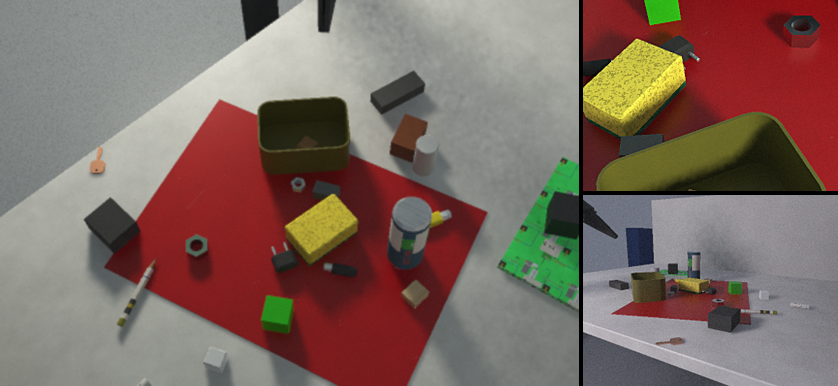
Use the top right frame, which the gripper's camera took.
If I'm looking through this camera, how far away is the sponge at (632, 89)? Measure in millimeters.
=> 390 millimeters
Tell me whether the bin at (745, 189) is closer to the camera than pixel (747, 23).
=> yes
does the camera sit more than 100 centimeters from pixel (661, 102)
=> no
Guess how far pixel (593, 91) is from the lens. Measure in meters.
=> 0.392 meters
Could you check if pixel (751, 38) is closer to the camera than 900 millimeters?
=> yes
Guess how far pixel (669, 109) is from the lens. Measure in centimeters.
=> 42.3 centimeters
